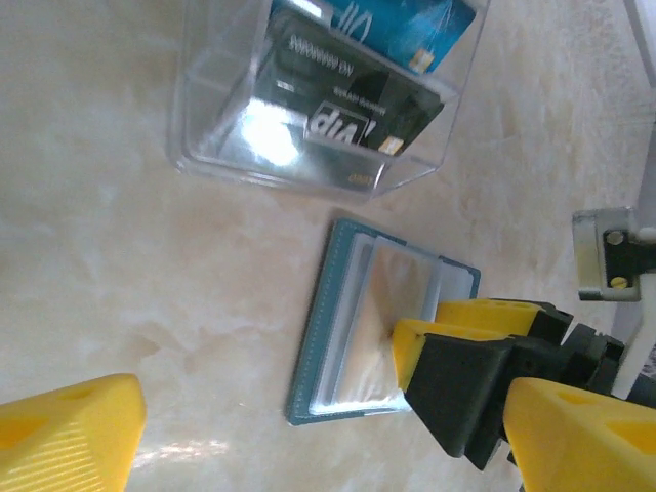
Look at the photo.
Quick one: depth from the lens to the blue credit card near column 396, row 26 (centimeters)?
15.1 centimeters.
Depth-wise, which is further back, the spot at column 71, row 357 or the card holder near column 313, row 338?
The card holder near column 313, row 338.
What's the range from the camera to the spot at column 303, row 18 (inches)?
4.7 inches.
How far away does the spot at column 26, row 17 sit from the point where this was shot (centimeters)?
11.3 centimeters.
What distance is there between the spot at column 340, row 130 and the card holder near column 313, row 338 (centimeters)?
9.7 centimeters.
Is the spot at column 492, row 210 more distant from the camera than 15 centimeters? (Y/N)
Y.
